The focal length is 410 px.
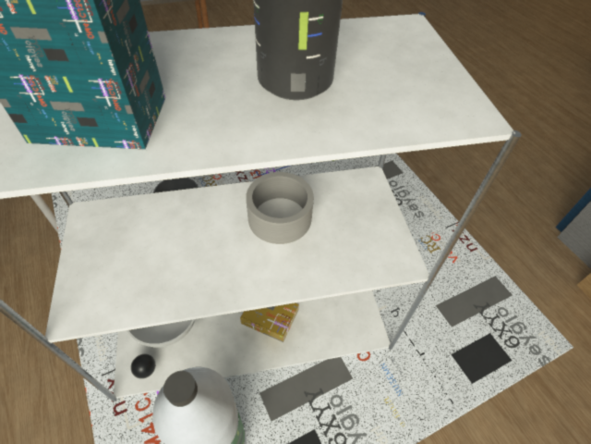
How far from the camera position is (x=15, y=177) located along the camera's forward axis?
0.977ft

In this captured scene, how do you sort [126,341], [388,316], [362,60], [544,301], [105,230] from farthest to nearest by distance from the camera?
[544,301], [388,316], [126,341], [105,230], [362,60]

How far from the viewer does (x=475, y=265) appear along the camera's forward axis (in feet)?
2.797

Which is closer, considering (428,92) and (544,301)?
(428,92)

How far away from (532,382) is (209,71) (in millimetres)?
1493

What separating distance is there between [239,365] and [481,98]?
1.837 feet

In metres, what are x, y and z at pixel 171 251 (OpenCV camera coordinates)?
(-0.169, 0.040, 0.553)

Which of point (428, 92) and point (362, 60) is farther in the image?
point (362, 60)

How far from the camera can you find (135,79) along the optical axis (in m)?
0.292

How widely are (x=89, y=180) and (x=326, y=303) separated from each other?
560 mm

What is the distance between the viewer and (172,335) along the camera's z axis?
2.393 feet

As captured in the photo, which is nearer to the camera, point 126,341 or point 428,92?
point 428,92

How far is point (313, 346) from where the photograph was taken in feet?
2.394

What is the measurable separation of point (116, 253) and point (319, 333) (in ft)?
1.252

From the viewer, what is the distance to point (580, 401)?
134.1cm

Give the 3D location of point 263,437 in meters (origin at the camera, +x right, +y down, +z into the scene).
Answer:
(-0.051, 0.342, 0.643)

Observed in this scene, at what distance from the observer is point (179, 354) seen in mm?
713

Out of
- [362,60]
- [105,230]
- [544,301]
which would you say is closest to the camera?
[362,60]

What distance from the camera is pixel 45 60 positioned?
0.261 meters

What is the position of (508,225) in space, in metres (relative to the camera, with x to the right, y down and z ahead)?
(0.937, 0.014, 1.786)

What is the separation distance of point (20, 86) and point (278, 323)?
548mm

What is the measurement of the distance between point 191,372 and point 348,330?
372 millimetres

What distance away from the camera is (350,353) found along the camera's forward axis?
724mm
